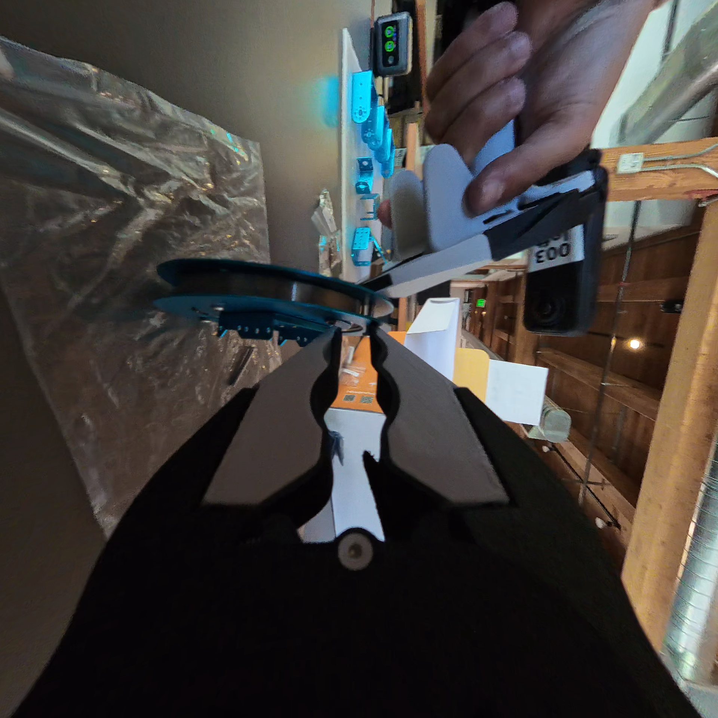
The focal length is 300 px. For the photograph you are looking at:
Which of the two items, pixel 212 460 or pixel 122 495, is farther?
pixel 122 495

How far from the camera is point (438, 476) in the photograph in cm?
6.8

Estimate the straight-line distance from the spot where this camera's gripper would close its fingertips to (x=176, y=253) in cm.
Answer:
11.1

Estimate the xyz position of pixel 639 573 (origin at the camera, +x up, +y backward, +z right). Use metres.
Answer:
(-1.889, -2.648, 2.464)

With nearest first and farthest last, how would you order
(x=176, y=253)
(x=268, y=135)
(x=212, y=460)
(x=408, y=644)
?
(x=408, y=644) → (x=212, y=460) → (x=176, y=253) → (x=268, y=135)

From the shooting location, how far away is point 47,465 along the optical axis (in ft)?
0.386

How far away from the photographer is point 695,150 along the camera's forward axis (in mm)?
1997

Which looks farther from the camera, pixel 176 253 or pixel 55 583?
pixel 176 253

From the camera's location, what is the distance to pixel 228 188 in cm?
20.5

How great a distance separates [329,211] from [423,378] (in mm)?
319

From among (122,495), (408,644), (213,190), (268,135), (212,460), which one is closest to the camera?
(408,644)

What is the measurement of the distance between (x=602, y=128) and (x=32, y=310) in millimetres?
4897

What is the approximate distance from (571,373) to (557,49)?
5925 mm

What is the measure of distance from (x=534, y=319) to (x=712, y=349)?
3.111m

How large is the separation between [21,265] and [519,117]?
241mm

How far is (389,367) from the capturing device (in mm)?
103

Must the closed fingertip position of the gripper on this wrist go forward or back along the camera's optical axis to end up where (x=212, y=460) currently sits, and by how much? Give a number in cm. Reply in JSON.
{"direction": "back", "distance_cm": 8.0}

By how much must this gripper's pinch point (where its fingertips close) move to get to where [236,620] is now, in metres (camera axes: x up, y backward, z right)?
(-0.053, 0.109, -0.017)

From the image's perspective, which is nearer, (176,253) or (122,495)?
(122,495)

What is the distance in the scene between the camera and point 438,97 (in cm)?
16.3

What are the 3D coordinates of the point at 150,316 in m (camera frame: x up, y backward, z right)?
(0.022, -0.156, -0.108)

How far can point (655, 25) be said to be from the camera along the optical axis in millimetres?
3000

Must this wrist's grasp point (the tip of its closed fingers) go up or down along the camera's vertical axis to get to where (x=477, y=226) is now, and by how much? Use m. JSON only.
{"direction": "up", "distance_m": 0.053}

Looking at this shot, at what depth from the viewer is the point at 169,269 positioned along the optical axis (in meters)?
0.119

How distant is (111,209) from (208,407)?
12.0 centimetres

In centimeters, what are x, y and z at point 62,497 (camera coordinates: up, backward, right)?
(-5.7, -12.3, -12.2)

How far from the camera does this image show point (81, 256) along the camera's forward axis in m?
0.124
